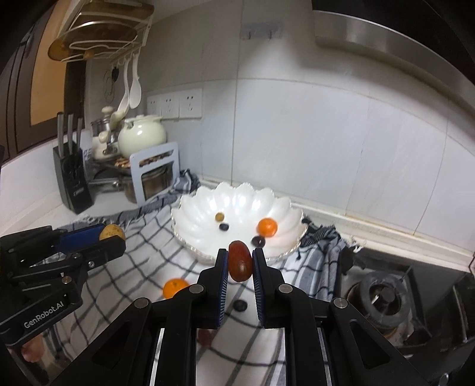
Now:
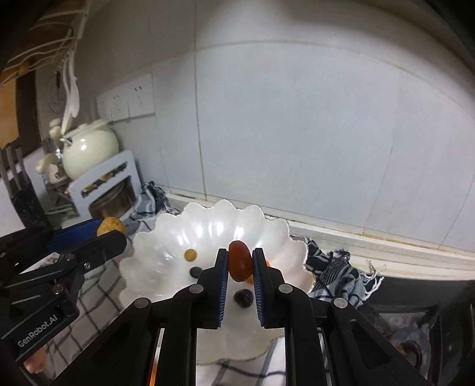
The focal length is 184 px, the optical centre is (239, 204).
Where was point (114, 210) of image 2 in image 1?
[155, 185]
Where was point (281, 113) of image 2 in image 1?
[289, 126]
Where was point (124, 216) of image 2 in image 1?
[163, 191]
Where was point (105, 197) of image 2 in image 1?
[150, 174]
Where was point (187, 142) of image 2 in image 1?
[223, 141]
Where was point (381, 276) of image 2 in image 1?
[361, 246]
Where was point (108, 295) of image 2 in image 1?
[148, 242]
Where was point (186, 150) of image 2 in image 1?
[222, 146]
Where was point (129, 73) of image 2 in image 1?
[183, 84]
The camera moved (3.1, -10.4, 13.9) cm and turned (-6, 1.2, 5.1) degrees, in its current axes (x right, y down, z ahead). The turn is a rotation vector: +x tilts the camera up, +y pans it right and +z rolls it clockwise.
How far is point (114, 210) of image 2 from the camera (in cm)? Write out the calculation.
In image 1: (155, 185)
Lens distortion: too large to triangulate
Estimated depth: about 37.9 cm
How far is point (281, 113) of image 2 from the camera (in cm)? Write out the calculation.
In image 1: (289, 126)
Lens distortion: too large to triangulate
Estimated depth: about 25.3 cm
